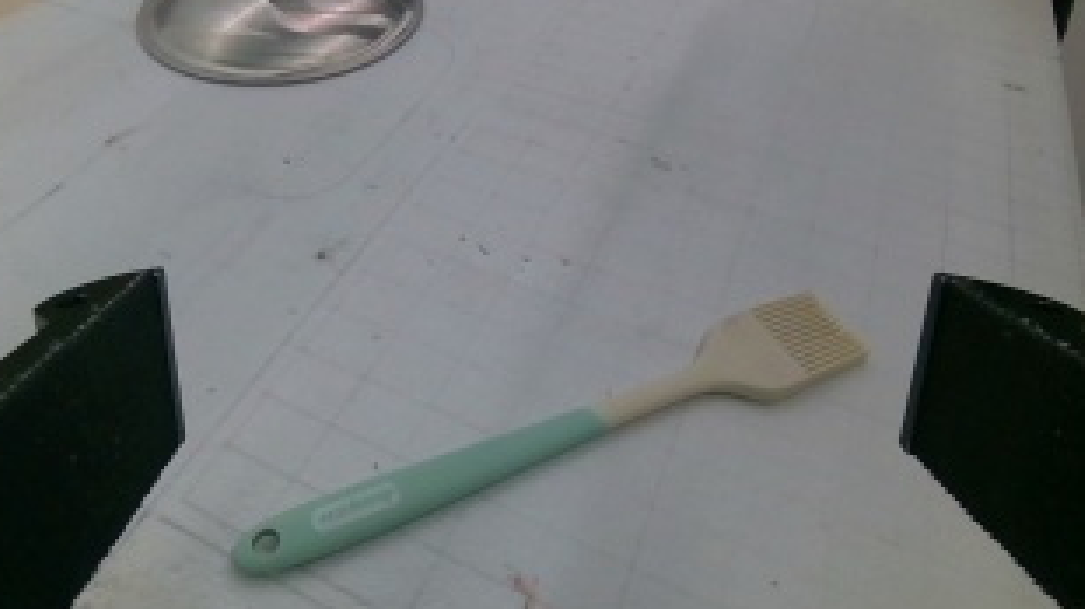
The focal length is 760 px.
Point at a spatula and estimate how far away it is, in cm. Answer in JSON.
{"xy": [782, 344], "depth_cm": 25.0}
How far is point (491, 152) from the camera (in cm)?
32.4
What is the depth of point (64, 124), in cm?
33.1
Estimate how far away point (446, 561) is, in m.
0.201
